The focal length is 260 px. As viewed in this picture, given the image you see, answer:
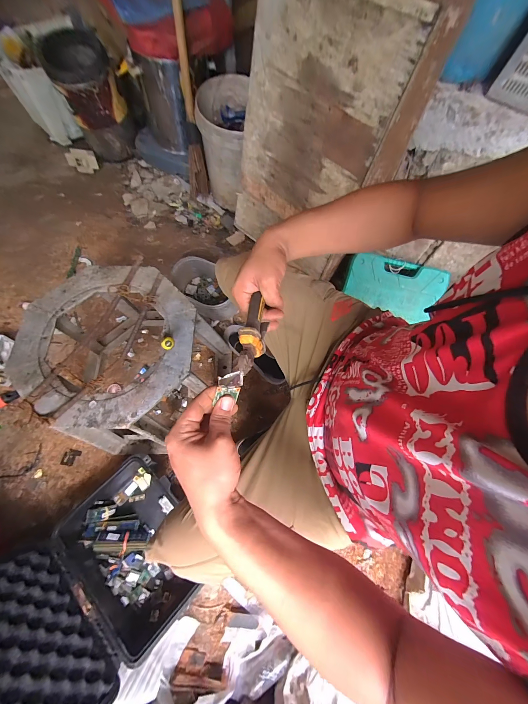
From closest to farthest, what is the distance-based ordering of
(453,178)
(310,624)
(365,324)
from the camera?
(310,624), (453,178), (365,324)

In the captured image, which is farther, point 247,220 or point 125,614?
point 247,220

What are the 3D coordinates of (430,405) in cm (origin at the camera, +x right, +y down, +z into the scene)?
(14.8, 4.7, 23.0)

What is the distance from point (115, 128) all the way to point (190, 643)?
6.342ft

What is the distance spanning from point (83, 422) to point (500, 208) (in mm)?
712

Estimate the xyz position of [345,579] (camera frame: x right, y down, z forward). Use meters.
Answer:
(0.079, 0.222, 0.252)

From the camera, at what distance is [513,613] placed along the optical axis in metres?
0.14

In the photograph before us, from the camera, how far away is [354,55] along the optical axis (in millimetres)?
575

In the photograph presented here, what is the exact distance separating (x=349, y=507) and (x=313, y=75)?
3.154 ft

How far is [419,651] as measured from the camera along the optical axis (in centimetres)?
21.5

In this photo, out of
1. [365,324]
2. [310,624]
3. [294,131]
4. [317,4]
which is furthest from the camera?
[294,131]

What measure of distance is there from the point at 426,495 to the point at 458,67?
89.8cm

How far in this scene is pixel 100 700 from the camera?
506 mm

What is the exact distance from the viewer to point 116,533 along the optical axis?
710 mm

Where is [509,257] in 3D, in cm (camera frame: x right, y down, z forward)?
(18.8, -7.3, 19.8)

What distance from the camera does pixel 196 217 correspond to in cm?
123.7

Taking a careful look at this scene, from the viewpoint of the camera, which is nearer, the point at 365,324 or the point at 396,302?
the point at 365,324

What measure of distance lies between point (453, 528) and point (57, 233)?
1577mm

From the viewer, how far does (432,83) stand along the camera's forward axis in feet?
1.89

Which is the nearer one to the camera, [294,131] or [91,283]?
[91,283]

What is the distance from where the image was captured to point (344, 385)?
1.131 ft

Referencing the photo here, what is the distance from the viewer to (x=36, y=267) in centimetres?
109.1

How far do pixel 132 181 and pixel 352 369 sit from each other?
5.029 ft
